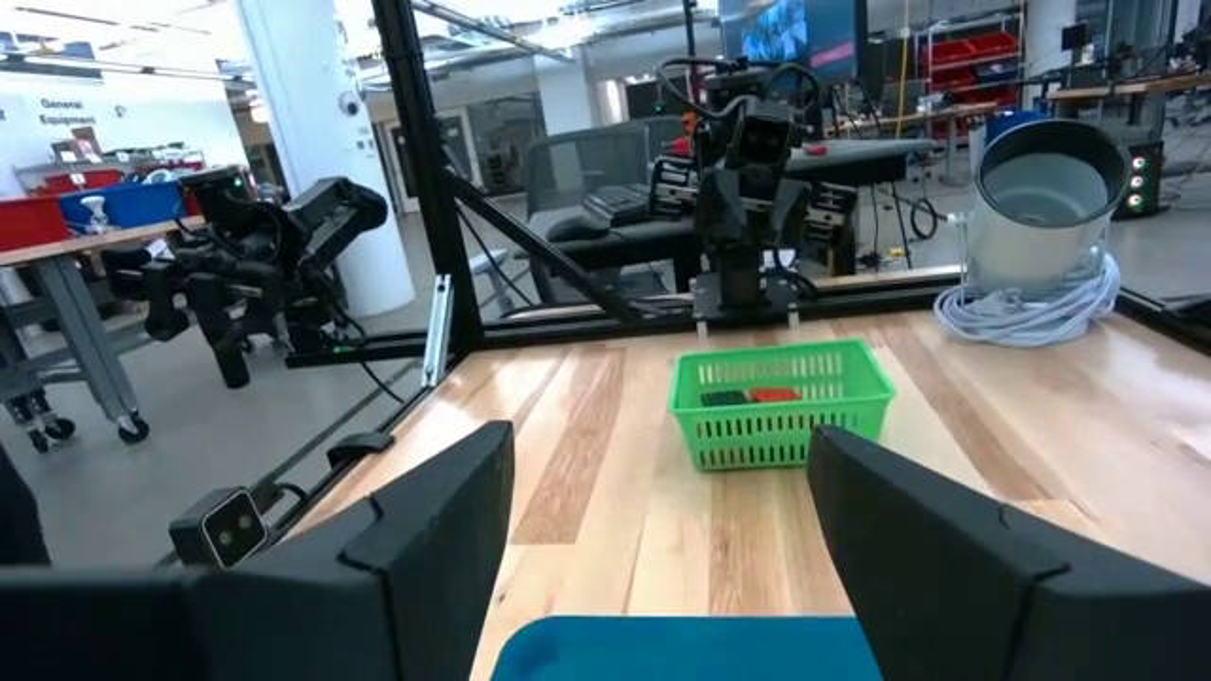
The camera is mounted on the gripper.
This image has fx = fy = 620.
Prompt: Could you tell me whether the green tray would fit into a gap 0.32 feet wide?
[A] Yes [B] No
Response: B

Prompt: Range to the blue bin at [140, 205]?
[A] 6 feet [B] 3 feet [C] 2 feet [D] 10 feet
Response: D

